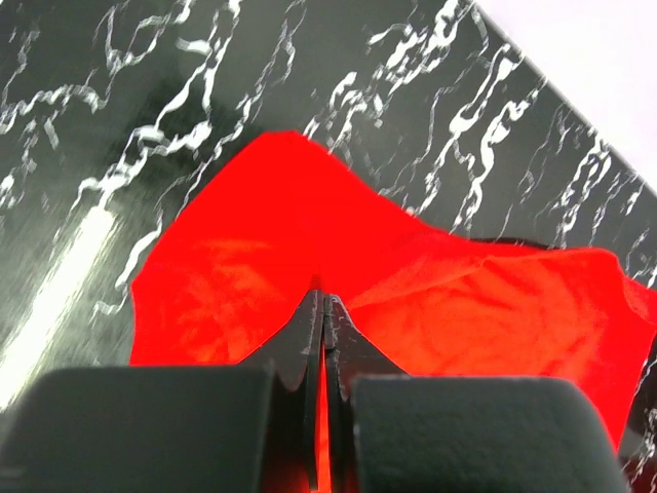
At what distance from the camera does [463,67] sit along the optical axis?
14.74 inches

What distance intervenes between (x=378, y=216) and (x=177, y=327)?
191mm

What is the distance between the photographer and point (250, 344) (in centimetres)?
32.9

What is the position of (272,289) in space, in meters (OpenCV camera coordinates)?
(-0.047, 0.032, 0.328)

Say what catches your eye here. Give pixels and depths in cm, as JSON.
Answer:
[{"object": "red t-shirt", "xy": [431, 298], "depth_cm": 39.6}]

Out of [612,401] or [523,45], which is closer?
[523,45]

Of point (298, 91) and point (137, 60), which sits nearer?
point (137, 60)

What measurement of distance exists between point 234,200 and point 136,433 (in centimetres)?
29.5

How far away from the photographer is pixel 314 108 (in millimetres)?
332

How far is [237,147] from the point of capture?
0.316 m

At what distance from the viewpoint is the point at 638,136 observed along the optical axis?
0.417 meters

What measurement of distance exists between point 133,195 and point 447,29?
308 mm

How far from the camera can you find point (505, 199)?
0.412 metres

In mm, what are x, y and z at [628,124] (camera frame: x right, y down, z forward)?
(309, -130, 409)

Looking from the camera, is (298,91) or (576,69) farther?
(576,69)

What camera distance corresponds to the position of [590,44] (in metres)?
0.346

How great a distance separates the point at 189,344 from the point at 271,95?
0.209 metres

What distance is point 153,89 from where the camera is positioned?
29.0cm
